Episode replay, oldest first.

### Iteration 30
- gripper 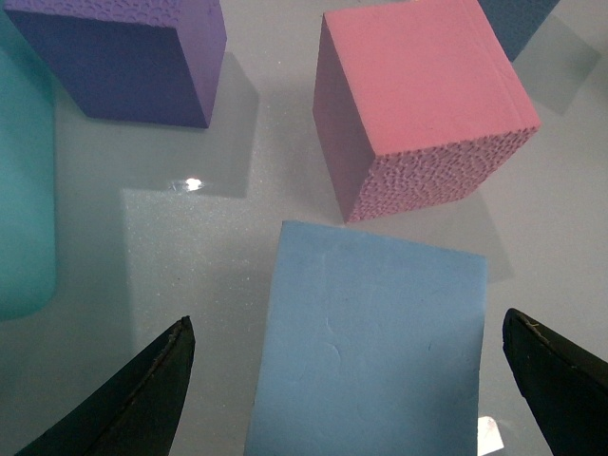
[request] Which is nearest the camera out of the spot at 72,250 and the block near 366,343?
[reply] the block near 366,343
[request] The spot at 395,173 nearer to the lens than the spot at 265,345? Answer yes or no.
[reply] no
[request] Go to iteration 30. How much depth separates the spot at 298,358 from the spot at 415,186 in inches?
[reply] 2.1in
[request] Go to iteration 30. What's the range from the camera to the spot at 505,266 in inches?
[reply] 6.8in

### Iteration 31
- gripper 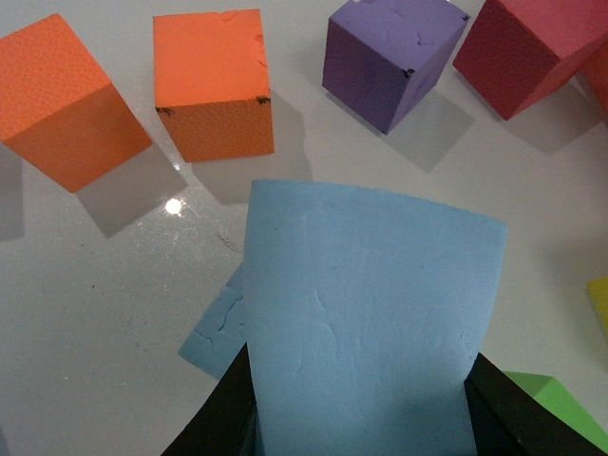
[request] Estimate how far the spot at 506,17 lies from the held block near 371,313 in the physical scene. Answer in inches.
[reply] 9.2in
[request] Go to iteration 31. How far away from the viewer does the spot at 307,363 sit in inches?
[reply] 2.9in
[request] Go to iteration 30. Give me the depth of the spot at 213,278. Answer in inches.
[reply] 6.5in
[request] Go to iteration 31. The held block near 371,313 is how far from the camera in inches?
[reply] 3.0in
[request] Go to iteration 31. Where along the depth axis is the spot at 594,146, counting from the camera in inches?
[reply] 10.4in
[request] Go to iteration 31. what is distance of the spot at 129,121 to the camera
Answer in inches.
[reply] 8.7in
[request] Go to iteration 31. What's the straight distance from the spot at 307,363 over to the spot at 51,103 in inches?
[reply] 7.5in
